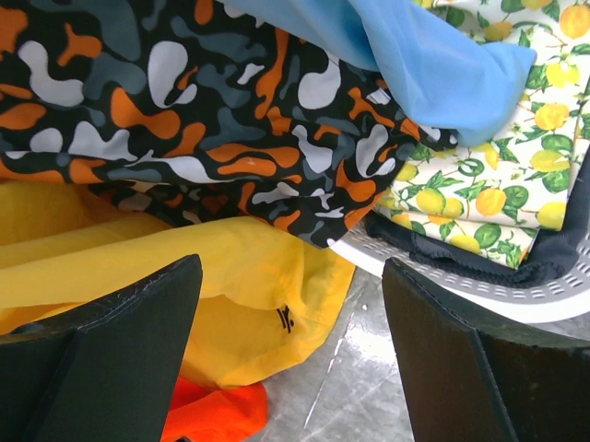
Q: Work out how far pixel (x=365, y=123) is from the camera's viewpoint.
A. 12.2 inches
B. 6.9 inches
A: A. 12.2 inches
Q: Work out how far the blue leg located at (x=433, y=64) is from the camera's viewpoint.
A. 2.9 inches
B. 4.3 inches
C. 10.0 inches
D. 6.6 inches
A: C. 10.0 inches
Q: Work out how far pixel (x=325, y=259) is from the camera's viewpoint.
A. 10.1 inches
B. 14.9 inches
A: B. 14.9 inches
Q: Work out how far pixel (x=566, y=148) is from the camera's viewpoint.
A. 21.2 inches
B. 10.7 inches
A: B. 10.7 inches
Q: Work out how far the white basket located at (x=479, y=287) is from the camera's viewpoint.
A. 5.5 inches
B. 10.4 inches
A: B. 10.4 inches
Q: Work out how far pixel (x=528, y=39) is from the camera's viewpoint.
A. 7.2 inches
B. 11.5 inches
A: B. 11.5 inches
Q: What's the z-distance of pixel (x=352, y=185) from the camera?
A. 8.1 inches
B. 12.9 inches
A: B. 12.9 inches
Q: Taking depth into account, what's the distance between the white basket located at (x=479, y=287) and the blue leg located at (x=433, y=64)?
A. 4.2 inches
B. 6.5 inches
A: B. 6.5 inches
